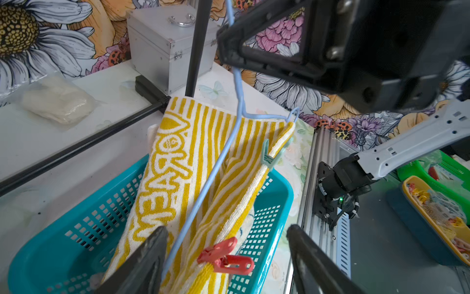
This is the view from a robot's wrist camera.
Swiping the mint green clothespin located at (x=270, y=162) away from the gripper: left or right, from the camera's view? right
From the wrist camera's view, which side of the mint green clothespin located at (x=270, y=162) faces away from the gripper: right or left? right
